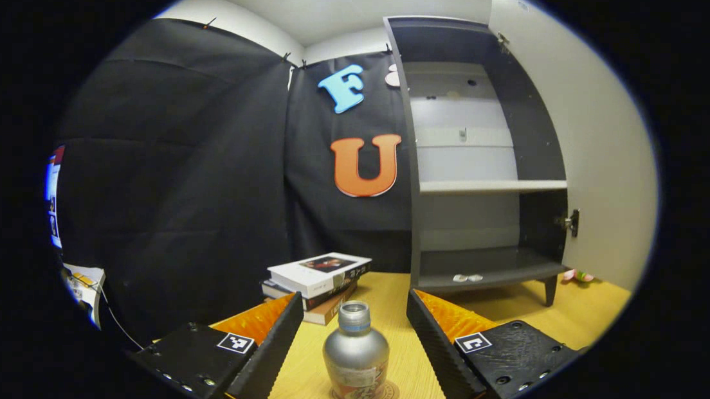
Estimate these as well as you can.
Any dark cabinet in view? yes
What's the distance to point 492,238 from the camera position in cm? 52.0
